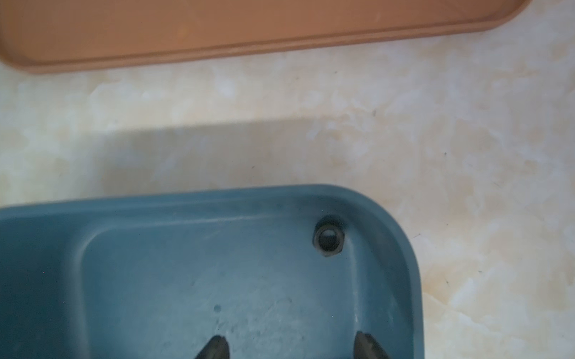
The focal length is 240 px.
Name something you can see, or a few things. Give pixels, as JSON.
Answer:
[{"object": "storage box", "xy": [215, 197]}]

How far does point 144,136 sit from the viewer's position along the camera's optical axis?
0.605 ft

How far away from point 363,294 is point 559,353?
15.7 cm

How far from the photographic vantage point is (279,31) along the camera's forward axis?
0.587 ft

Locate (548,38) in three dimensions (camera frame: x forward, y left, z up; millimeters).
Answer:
(173, -183, 92)

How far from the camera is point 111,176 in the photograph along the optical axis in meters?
0.18

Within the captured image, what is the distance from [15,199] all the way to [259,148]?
19.2 cm

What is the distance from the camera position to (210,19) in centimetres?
18.1

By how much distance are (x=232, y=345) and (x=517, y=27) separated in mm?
299

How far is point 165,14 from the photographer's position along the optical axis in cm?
18.3

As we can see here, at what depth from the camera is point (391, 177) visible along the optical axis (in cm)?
17.5

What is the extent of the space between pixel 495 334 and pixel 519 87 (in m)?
0.17

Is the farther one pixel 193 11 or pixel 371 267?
pixel 193 11

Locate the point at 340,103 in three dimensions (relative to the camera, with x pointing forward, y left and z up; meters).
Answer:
(0.178, -0.039, 0.050)

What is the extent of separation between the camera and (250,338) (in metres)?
0.17

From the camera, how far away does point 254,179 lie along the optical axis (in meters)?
0.18
